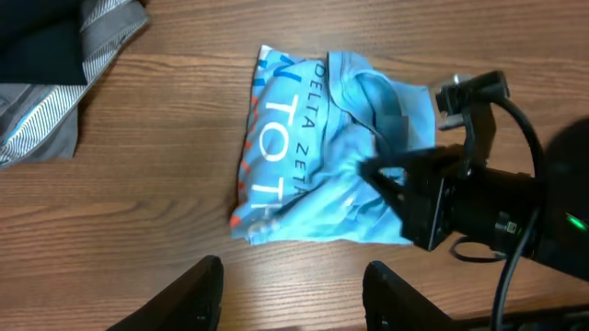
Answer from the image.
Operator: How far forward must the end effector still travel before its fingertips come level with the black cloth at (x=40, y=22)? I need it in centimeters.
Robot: approx. 17.0 centimeters
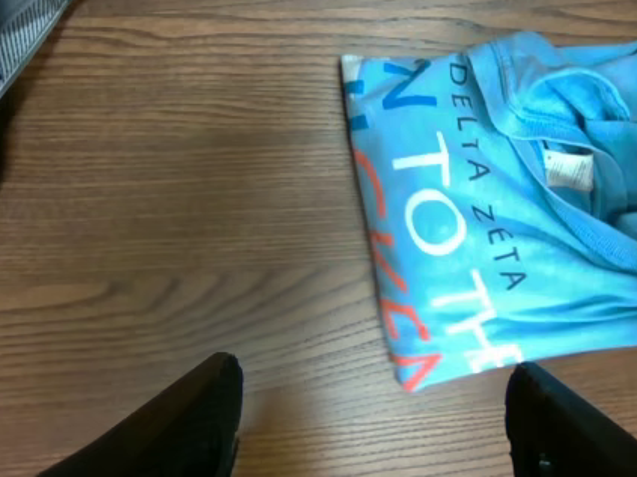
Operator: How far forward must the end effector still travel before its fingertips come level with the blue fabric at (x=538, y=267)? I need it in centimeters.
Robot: approx. 17.2 centimeters
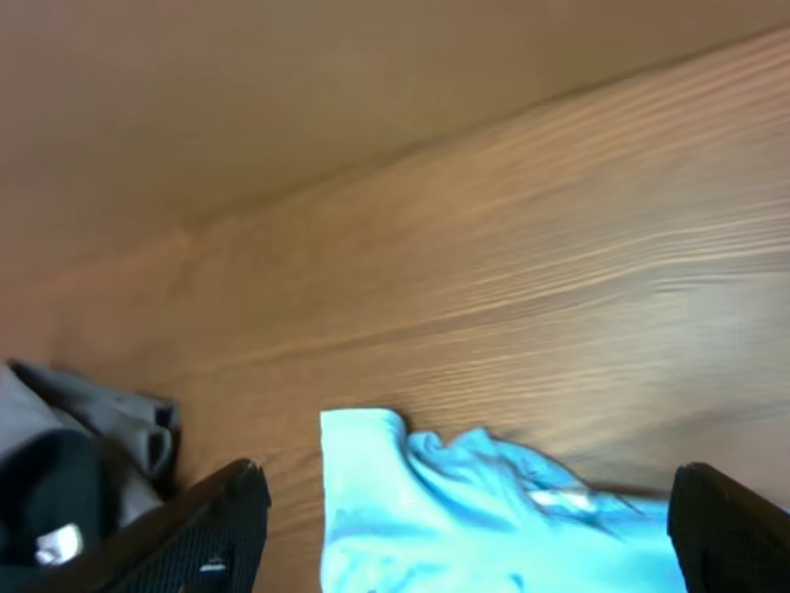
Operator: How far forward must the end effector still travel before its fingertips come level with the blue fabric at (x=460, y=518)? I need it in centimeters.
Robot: approx. 21.0 centimeters
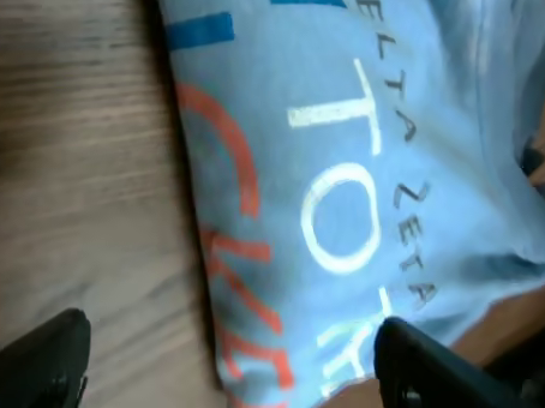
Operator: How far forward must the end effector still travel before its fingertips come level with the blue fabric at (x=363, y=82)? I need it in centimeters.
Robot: approx. 6.3 centimeters
